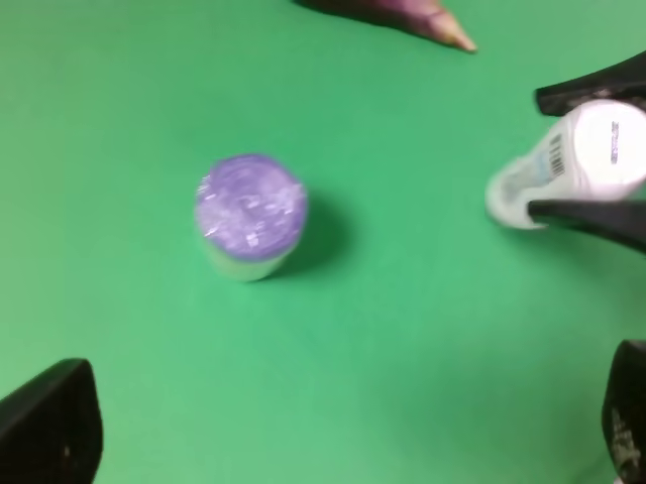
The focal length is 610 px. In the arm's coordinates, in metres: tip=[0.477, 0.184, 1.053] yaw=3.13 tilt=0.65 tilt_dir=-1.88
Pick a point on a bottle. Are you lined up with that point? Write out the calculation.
Bottle: pixel (580, 162)
Spot straight below the gripper: (232, 386)
Gap right in the picture ≈ 0.147 m
Gap up in the picture ≈ 0.104 m
Picture right, in the arm's axes = (cos(yaw), sin(yaw)) = (cos(3.13), sin(3.13)) = (-1.000, 0.012)
Picture up, in the arm's axes = (-sin(yaw), cos(yaw)) = (-0.012, -1.000)
Move = gap right × picture right + gap up × picture up = 0.147 × (-1.000, 0.012) + 0.104 × (-0.012, -1.000) = (-0.148, -0.102) m
Target = tip + move = (0.477, 0.184) + (-0.148, -0.102) = (0.329, 0.082) m
Distance to move = √((-0.148)² + (-0.102)²) = 0.180 m
Lined up (within 0.02 m)? 0.180 ≥ 0.02, so no
